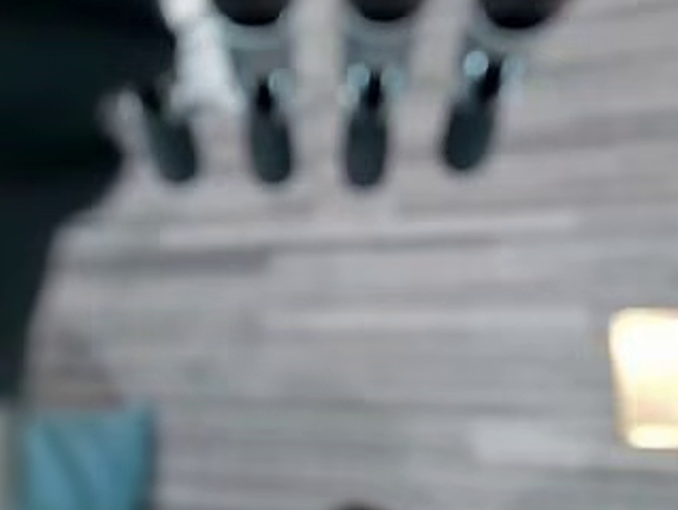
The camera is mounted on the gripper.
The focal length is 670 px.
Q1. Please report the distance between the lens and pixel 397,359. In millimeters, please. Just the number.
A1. 636

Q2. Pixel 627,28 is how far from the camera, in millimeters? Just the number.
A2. 704

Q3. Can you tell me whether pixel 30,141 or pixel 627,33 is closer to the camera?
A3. pixel 30,141

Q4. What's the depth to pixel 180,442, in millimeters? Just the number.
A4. 659

